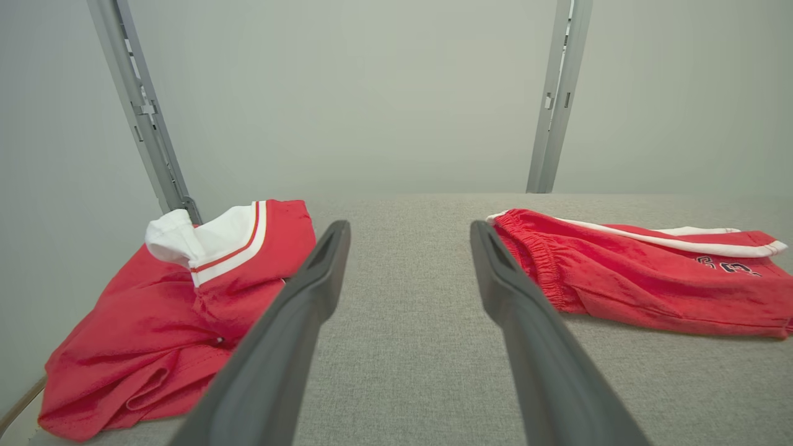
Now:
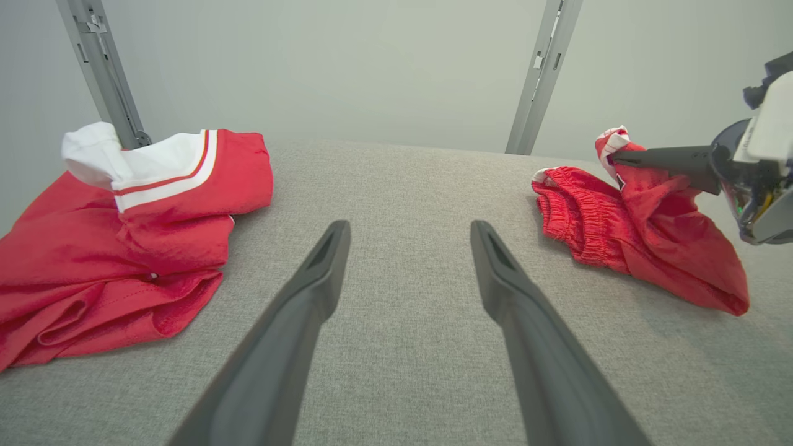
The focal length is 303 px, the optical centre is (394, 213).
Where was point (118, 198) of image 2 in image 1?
[194, 275]
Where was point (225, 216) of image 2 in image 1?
[278, 280]
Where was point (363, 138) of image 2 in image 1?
[387, 186]
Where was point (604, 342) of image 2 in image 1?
[648, 384]
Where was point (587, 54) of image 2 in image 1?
[596, 90]
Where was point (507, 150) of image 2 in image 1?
[527, 189]
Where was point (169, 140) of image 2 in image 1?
[226, 214]
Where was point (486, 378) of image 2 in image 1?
hidden
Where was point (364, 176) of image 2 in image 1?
[396, 229]
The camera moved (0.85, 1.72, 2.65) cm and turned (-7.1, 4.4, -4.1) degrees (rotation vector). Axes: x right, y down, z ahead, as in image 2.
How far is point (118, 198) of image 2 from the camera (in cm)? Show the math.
In image 1: (194, 275)
Lens distortion: too large to triangulate
Estimated depth ≈ 18.7 cm
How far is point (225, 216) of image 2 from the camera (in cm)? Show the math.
In image 1: (278, 280)
Lens distortion: small
Corrected for the turn = (278, 280) rotated by (7.1, -4.4, 4.1) degrees = (250, 234)
Parallax in x = 250 - 225 = 25 px
Pixels from centre = 250 - 394 = -144 px
Depth = (focal length × move right - pixels from centre × move ahead) / parallax = (303 × 0.85 - (-144) × 2.65) / 25 = (257.55 - (-381.6)) / 25 = 639.15 / 25 = 25.6 cm
